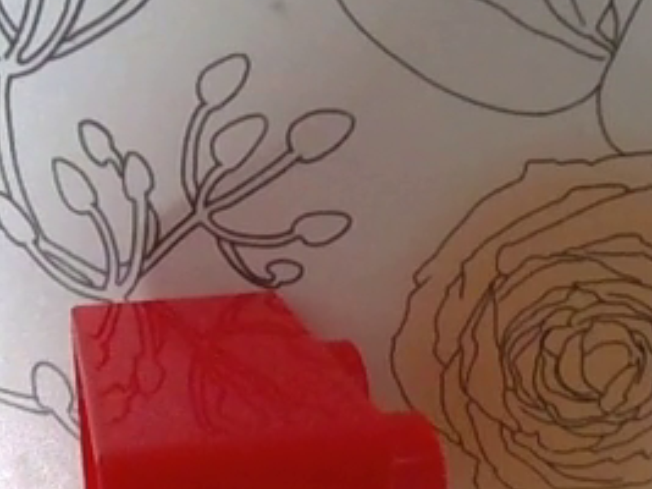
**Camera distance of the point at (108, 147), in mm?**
88 millimeters.

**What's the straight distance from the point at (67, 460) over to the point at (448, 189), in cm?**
It's about 4.8 centimeters.

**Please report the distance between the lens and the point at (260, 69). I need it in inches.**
3.4 inches.

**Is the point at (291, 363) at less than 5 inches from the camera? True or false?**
True

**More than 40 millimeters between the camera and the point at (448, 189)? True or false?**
True

